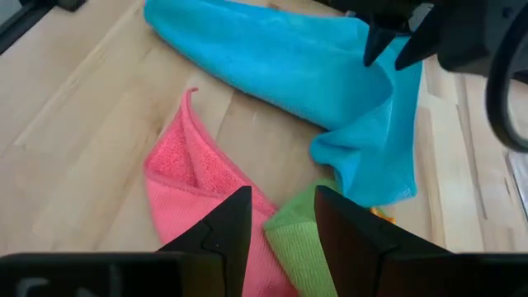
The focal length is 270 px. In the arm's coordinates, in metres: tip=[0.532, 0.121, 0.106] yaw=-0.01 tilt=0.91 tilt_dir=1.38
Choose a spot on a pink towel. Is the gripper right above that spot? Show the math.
Pink towel: pixel (191, 172)
Going straight down, the gripper lands at: (242, 247)
Error right in the picture ~ -0.045 m
Error up in the picture ~ 0.052 m
Picture right, in the arm's axes = (cos(yaw), sin(yaw)) = (cos(-0.01), sin(-0.01)) = (1.000, -0.010)
Picture up, in the arm's axes = (-sin(yaw), cos(yaw)) = (0.010, 1.000)
Move = error right * picture right + error up * picture up = -0.045 * (1.000, -0.010) + 0.052 * (0.010, 1.000) = (-0.044, 0.052) m
Goal = tip + move = (0.532, 0.121) + (-0.044, 0.052) = (0.488, 0.173) m
Distance to move = sqrt((-0.044)**2 + 0.052**2) = 0.068 m
Lined up (within 0.02 m)? 0.068 >= 0.02, so no
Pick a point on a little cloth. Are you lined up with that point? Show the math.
Little cloth: pixel (290, 228)
Going straight down, the gripper lands at: (242, 247)
Error right in the picture ~ 0.025 m
Error up in the picture ~ 0.006 m
Picture right, in the arm's axes = (cos(yaw), sin(yaw)) = (cos(-0.01), sin(-0.01)) = (1.000, -0.010)
Picture up, in the arm's axes = (-sin(yaw), cos(yaw)) = (0.010, 1.000)
Move = error right * picture right + error up * picture up = 0.025 * (1.000, -0.010) + 0.006 * (0.010, 1.000) = (0.025, 0.006) m
Goal = tip + move = (0.532, 0.121) + (0.025, 0.006) = (0.557, 0.127) m
Distance to move = sqrt(0.025**2 + 0.006**2) = 0.026 m
Lined up (within 0.02 m)? 0.026 >= 0.02, so no
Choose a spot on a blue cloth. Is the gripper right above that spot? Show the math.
Blue cloth: pixel (285, 54)
Going straight down, the gripper lands at: (242, 247)
Error right in the picture ~ 0.032 m
Error up in the picture ~ 0.188 m
Picture right, in the arm's axes = (cos(yaw), sin(yaw)) = (cos(-0.01), sin(-0.01)) = (1.000, -0.010)
Picture up, in the arm's axes = (-sin(yaw), cos(yaw)) = (0.010, 1.000)
Move = error right * picture right + error up * picture up = 0.032 * (1.000, -0.010) + 0.188 * (0.010, 1.000) = (0.034, 0.188) m
Goal = tip + move = (0.532, 0.121) + (0.034, 0.188) = (0.566, 0.309) m
Distance to move = sqrt(0.034**2 + 0.188**2) = 0.191 m
Lined up (within 0.02 m)? 0.191 >= 0.02, so no
